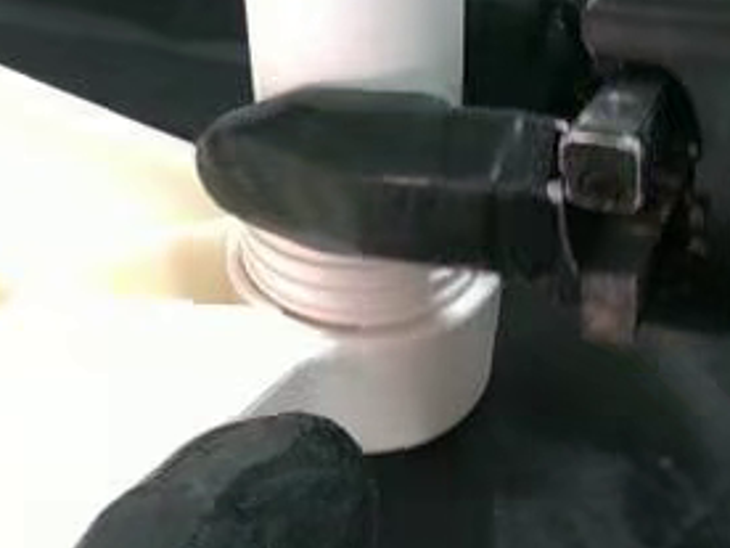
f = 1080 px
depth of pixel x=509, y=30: 19.0 cm
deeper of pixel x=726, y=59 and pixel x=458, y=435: pixel x=458, y=435
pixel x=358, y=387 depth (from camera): 19.8 cm
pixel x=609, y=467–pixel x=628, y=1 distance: 9.5 cm
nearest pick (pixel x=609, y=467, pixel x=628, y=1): pixel x=628, y=1
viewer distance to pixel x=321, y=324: 19.2 cm
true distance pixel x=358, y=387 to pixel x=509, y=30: 6.8 cm
